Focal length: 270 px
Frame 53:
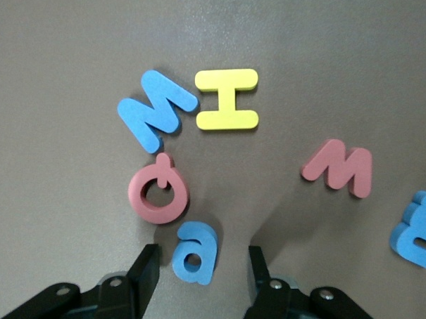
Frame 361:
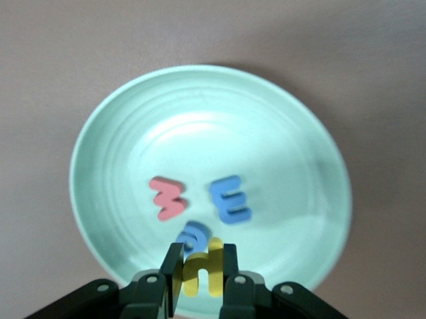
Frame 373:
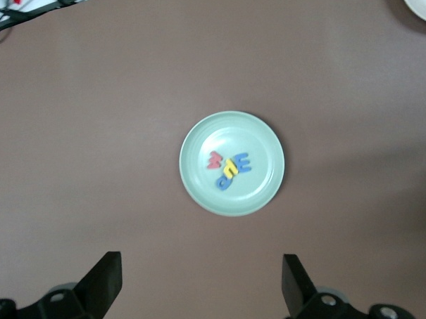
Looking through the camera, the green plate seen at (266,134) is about 500 millimeters away.
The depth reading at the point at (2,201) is 655 millimeters.
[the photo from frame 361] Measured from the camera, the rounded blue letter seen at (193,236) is 221 millimeters away.
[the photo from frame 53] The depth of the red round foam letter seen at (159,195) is 154 millimeters.
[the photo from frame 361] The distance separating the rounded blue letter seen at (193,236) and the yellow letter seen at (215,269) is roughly 83 millimeters.
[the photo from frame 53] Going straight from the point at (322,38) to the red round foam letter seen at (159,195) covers 120 millimeters.
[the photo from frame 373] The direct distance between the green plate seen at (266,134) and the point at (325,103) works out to 119 millimeters.
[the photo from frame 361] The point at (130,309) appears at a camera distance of 90 millimeters.
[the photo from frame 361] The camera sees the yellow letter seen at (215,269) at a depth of 141 millimeters.
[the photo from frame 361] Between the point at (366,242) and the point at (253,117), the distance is 136 millimeters.
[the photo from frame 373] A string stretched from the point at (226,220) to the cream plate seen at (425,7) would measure 501 millimeters.
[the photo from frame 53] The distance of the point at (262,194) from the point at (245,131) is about 36 millimeters.
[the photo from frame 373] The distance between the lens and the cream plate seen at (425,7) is 432 millimeters.
